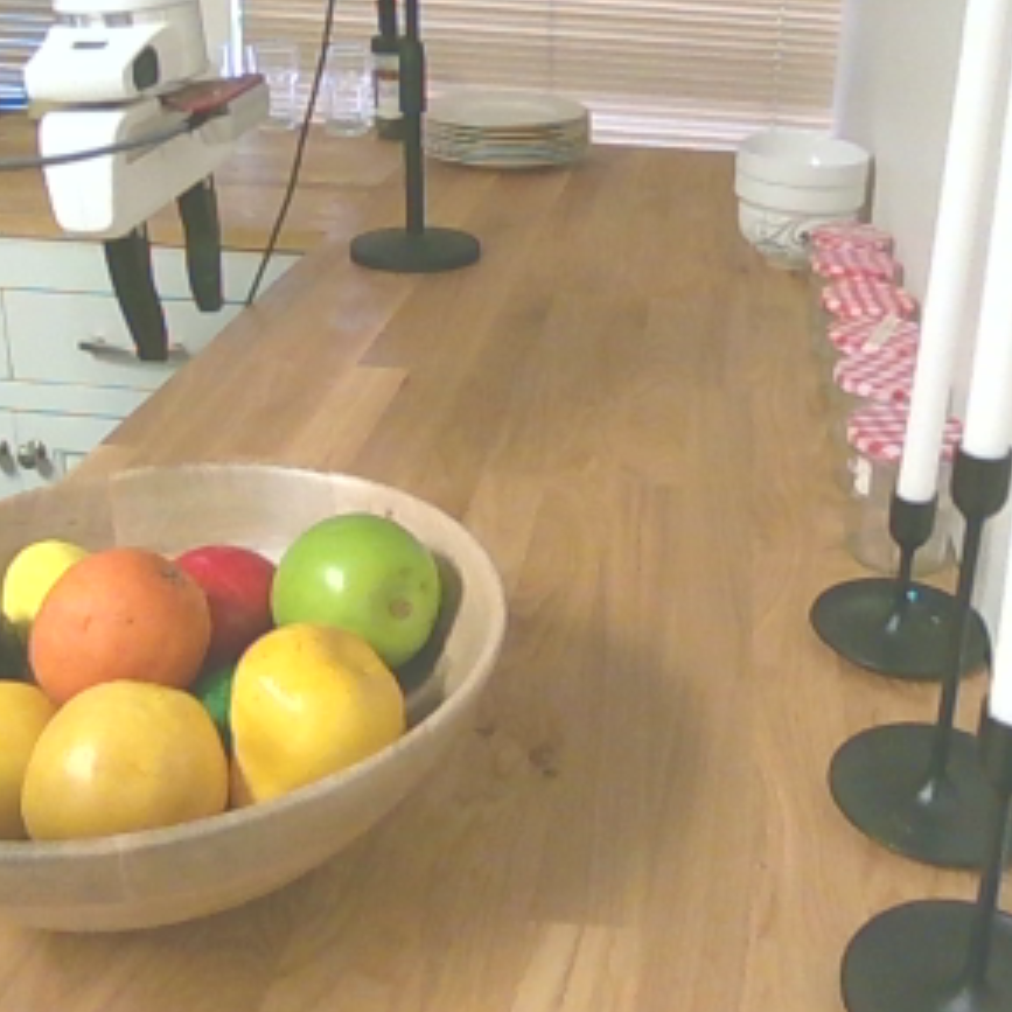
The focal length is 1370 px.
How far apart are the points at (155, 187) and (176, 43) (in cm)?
9.1
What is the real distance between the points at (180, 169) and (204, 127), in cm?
5.0
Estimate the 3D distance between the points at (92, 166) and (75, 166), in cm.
1.1
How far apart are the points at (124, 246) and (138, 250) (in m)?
0.009
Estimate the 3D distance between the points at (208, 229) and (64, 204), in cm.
15.6
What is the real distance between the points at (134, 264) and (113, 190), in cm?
7.1
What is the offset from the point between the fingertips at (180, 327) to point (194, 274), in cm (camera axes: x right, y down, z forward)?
0.1, -3.7, 2.9
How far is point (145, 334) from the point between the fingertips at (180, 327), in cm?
5.2
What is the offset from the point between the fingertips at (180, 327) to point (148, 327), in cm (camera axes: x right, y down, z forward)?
-0.3, -0.1, -5.4
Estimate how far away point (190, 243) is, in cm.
96.5
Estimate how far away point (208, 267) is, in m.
0.970
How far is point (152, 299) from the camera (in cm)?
88.0
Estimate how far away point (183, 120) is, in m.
0.913
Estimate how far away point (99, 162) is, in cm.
80.3
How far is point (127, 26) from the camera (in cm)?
83.0
